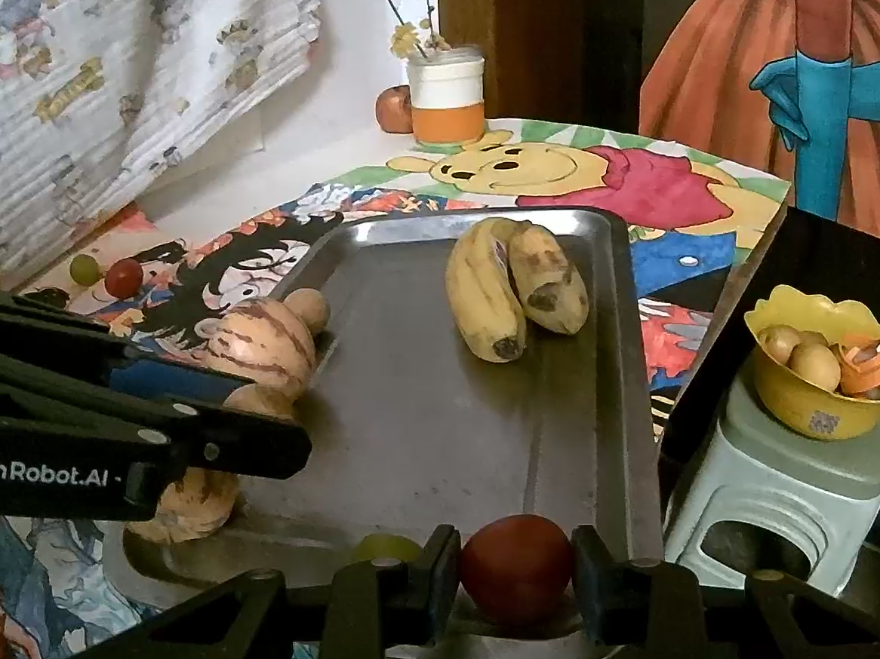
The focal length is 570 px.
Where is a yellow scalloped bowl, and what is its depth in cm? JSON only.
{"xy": [816, 413], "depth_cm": 53.3}
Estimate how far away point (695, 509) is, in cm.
68.0
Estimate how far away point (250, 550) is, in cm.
18.0
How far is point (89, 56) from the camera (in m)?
0.293
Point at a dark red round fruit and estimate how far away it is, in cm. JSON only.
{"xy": [515, 567], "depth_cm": 13.1}
